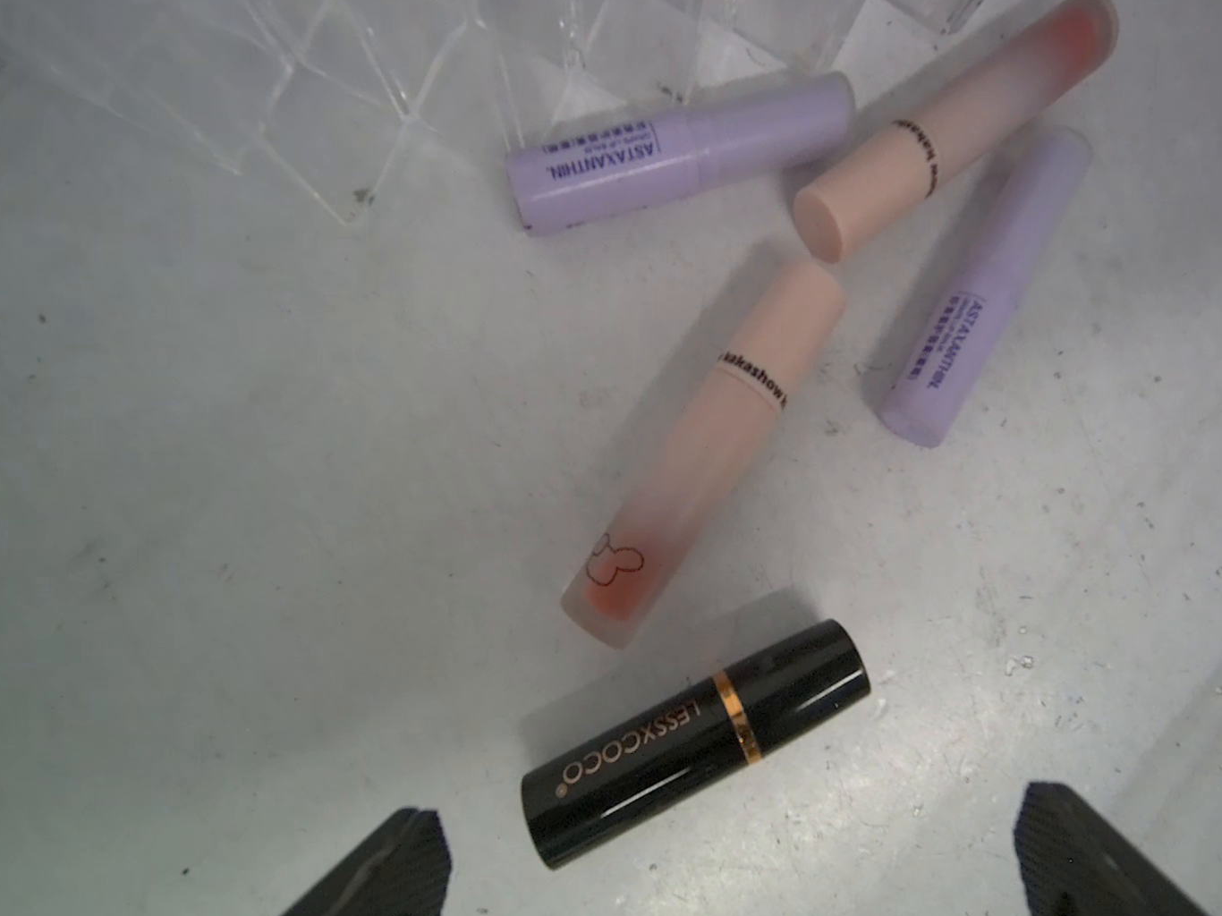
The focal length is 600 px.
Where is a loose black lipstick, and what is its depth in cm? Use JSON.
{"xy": [694, 742], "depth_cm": 12.7}
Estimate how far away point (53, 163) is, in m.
0.121
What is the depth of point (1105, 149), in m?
0.161
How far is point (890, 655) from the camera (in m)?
0.152
